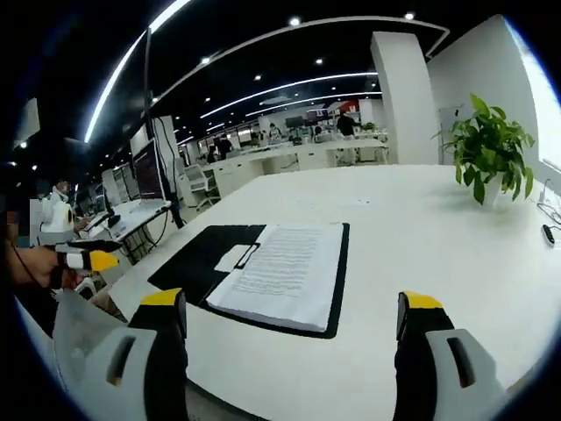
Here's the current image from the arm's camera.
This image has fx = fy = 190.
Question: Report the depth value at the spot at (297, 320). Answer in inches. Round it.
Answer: 9 in

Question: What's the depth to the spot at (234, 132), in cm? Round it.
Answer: 553 cm

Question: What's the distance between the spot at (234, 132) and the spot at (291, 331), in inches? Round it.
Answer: 248 in

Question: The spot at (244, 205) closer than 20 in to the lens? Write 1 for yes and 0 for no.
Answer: 0

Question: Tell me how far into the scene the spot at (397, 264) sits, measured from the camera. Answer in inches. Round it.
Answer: 12 in

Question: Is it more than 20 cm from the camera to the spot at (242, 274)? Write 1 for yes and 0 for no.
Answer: 1

